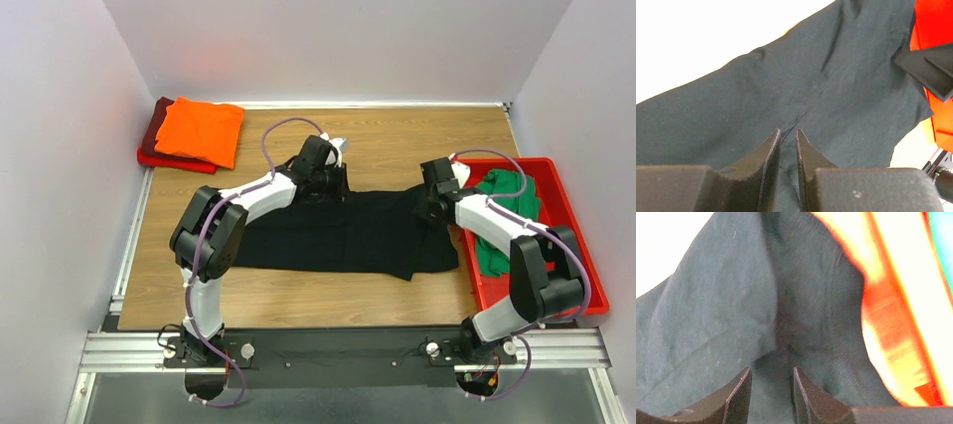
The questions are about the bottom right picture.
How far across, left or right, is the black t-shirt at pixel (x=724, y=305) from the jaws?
It's 3.6 centimetres left.
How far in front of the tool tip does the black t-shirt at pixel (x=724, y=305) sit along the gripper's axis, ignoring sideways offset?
4.8 centimetres.
